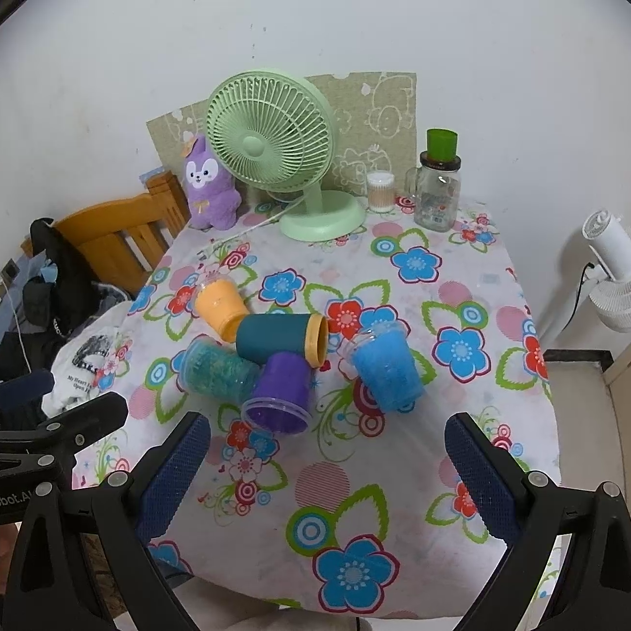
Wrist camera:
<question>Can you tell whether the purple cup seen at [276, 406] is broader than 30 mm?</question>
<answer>Yes.</answer>
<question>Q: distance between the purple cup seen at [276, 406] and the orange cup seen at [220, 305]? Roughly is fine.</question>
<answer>183 mm.</answer>
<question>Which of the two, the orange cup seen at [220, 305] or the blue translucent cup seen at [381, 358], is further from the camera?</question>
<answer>The orange cup.</answer>
